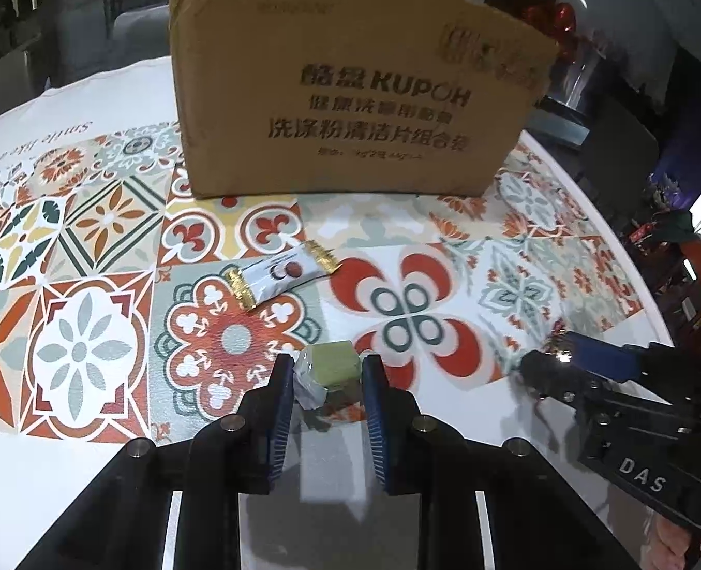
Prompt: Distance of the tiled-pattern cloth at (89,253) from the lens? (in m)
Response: I'd say 0.152 m.

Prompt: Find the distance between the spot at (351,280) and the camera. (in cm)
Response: Around 17.7 cm.

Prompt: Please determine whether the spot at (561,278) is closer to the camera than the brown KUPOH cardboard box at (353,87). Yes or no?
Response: No.

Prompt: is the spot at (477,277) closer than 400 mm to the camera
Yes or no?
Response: Yes.

